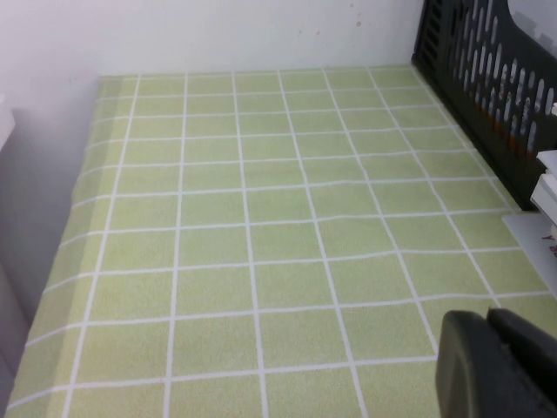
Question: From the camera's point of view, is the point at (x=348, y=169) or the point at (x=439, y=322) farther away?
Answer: the point at (x=348, y=169)

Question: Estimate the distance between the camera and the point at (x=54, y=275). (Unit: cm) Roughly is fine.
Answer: 34 cm

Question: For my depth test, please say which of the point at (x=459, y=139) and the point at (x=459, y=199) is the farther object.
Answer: the point at (x=459, y=139)

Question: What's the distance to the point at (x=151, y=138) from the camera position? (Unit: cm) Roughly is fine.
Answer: 47 cm

